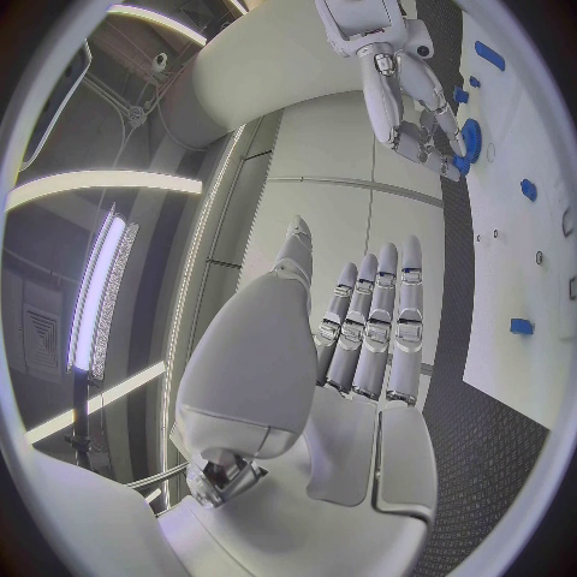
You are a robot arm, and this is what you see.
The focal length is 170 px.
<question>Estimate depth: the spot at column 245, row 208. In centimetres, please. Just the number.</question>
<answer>167.2</answer>
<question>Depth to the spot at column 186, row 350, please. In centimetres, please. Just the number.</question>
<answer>160.3</answer>
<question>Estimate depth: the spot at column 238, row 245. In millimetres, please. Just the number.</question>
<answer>1654</answer>
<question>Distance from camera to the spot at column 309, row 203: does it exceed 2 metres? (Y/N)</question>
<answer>N</answer>
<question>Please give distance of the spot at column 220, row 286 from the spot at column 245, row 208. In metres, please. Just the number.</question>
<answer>0.741</answer>
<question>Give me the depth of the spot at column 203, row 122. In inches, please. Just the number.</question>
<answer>44.7</answer>
